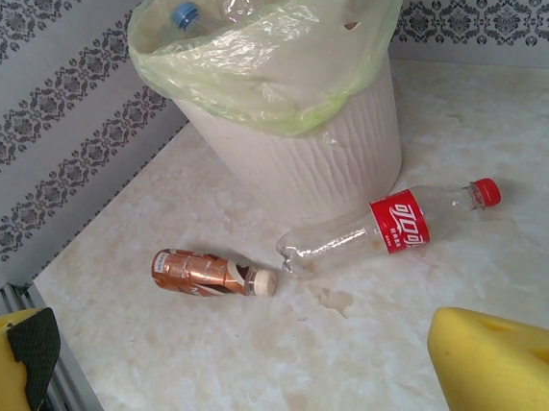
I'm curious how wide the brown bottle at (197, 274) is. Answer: 4.9 centimetres
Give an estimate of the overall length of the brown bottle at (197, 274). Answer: 16.5 centimetres
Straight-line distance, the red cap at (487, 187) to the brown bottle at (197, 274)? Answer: 34.2 centimetres
